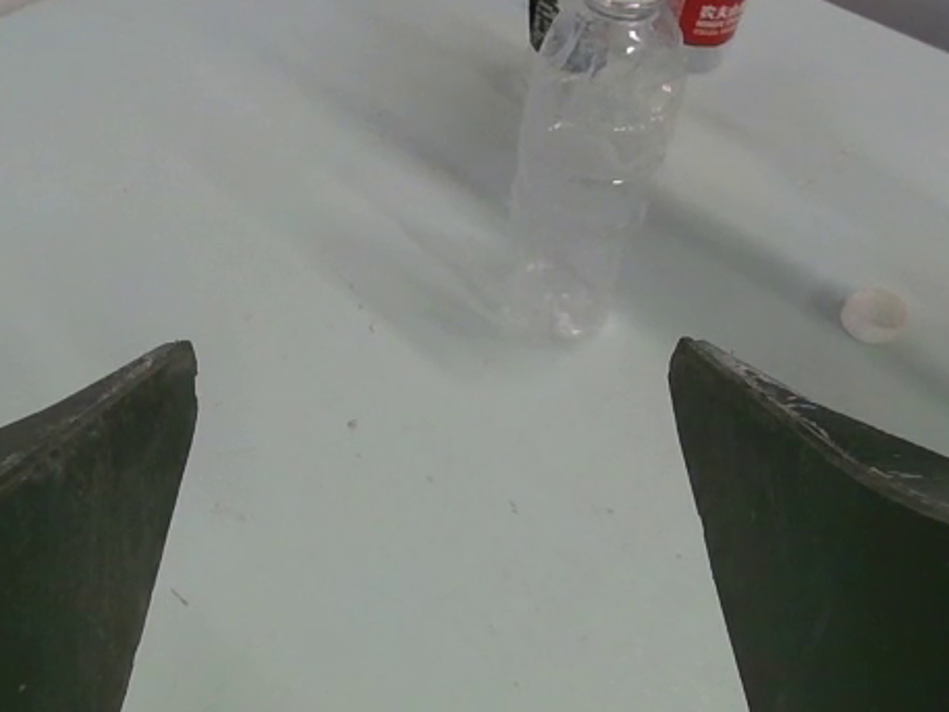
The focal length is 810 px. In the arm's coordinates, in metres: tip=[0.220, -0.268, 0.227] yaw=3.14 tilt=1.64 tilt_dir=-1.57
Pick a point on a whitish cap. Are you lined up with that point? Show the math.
Whitish cap: at (873, 316)
Going straight down, the gripper lands at: (429, 710)
Error right in the image ≈ 0.232 m
Error up in the image ≈ 0.184 m
Image right, in the arm's axes = (cos(yaw), sin(yaw)) = (cos(3.14), sin(3.14)) = (-1.000, 0.002)
Image up, in the arm's axes = (-sin(yaw), cos(yaw)) = (-0.002, -1.000)
Move = error right * image right + error up * image up = 0.232 * (-1.000, 0.002) + 0.184 * (-0.002, -1.000) = (-0.232, -0.184) m
Target = tip + move = (0.220, -0.268) + (-0.232, -0.184) = (-0.012, -0.452) m
Distance to move = sqrt((-0.232)^2 + (-0.184)^2) = 0.296 m
Lined up (within 0.02 m)? 0.296 >= 0.02, so no
